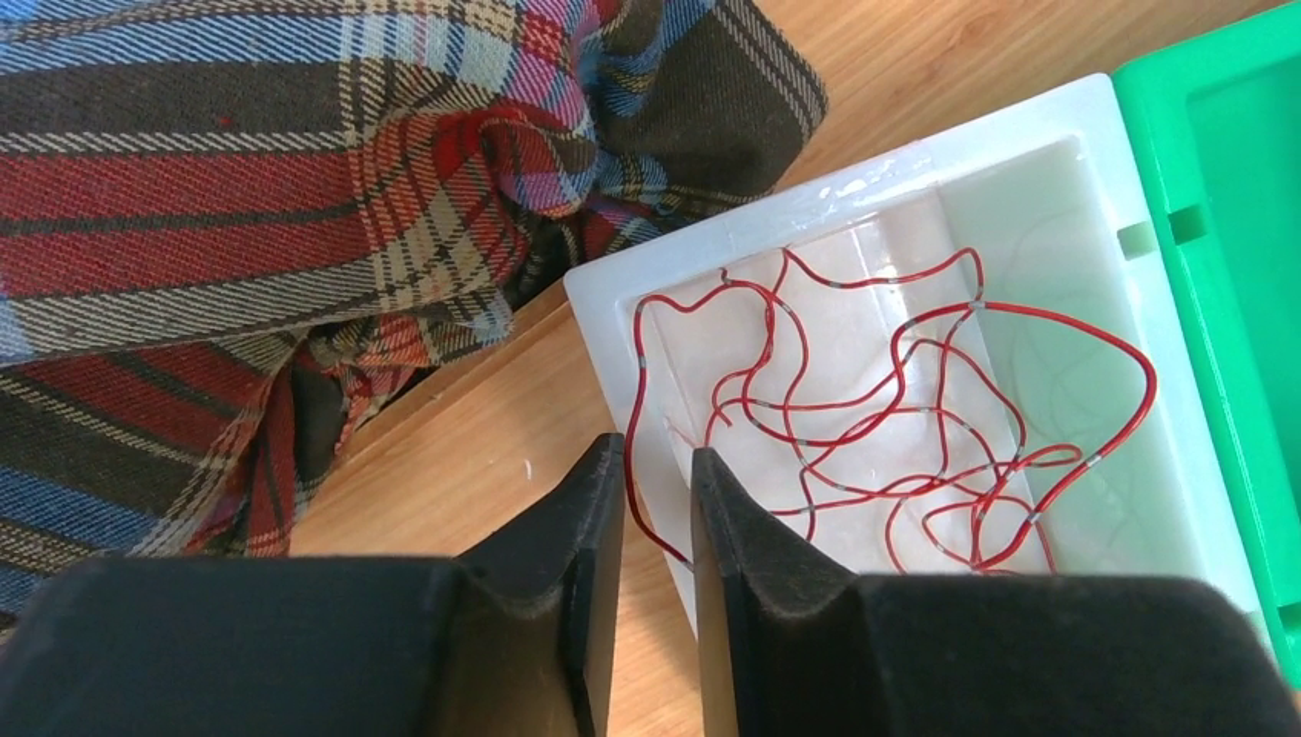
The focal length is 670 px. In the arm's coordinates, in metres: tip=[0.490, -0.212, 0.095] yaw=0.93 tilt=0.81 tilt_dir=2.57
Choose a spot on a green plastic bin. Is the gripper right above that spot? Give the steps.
Green plastic bin: at (1240, 154)
Going straight down, the gripper lands at: (659, 457)
Offset right in the image ≈ 0.173 m
Offset up in the image ≈ 0.087 m
Image right, in the arm's axes = (cos(yaw), sin(yaw)) = (cos(0.93), sin(0.93)) = (0.598, 0.802)
Image up, in the arm's axes = (-sin(yaw), cos(yaw)) = (-0.802, 0.598)
Move = offset right × image right + offset up × image up = 0.173 × (0.598, 0.802) + 0.087 × (-0.802, 0.598) = (0.034, 0.191) m
Target = tip + move = (0.490, -0.212) + (0.034, 0.191) = (0.524, -0.021) m
Distance to move = √(0.034² + 0.191²) = 0.194 m
Lined up (within 0.02 m)? 0.194 ≥ 0.02, so no
